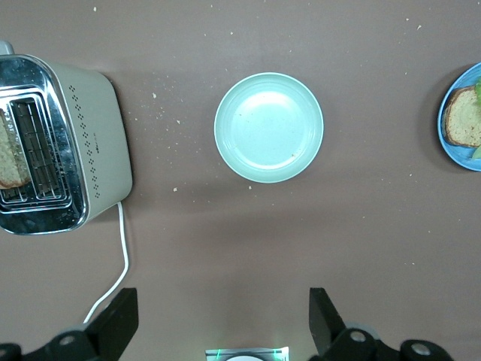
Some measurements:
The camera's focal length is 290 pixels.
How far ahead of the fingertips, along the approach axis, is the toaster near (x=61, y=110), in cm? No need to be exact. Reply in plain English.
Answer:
Looking down the gripper's axis, the fingertips are behind the toaster near (x=61, y=110) by 23 cm.
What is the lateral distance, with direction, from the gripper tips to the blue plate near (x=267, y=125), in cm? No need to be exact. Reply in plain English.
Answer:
The sideways correction needed to align the end effector with the blue plate near (x=267, y=125) is 6 cm to the right.
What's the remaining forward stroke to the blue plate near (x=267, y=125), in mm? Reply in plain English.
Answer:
The axial distance from the jaws to the blue plate near (x=267, y=125) is 394 mm.
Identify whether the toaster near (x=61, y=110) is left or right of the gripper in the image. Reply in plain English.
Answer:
The side of the gripper that the toaster near (x=61, y=110) is on is the left.
